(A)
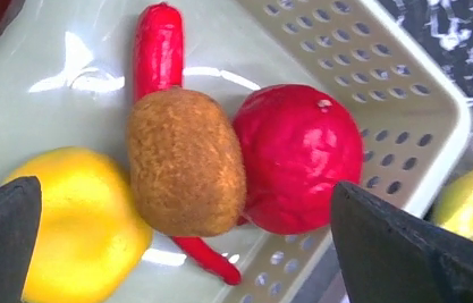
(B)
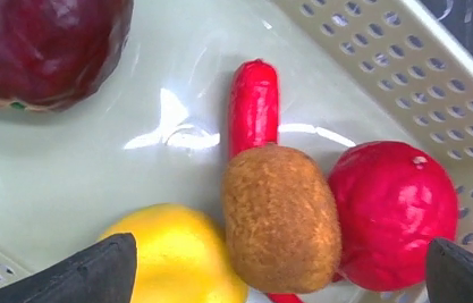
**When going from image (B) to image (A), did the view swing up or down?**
down

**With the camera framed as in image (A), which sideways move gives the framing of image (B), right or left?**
left

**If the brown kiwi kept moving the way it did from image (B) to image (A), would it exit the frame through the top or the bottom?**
the top

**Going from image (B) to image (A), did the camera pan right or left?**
right

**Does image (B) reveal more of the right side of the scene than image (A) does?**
no

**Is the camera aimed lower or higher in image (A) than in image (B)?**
lower

